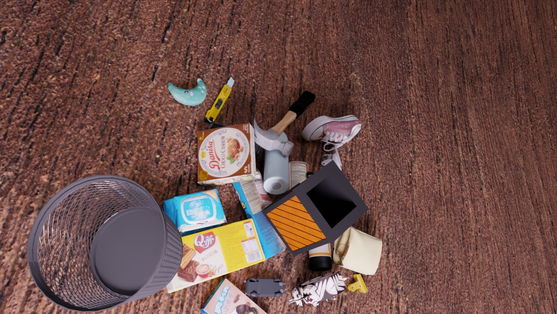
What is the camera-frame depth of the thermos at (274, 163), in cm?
107.8
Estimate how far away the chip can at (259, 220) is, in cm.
102.9
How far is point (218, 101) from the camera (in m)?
1.129
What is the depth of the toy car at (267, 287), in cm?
97.8
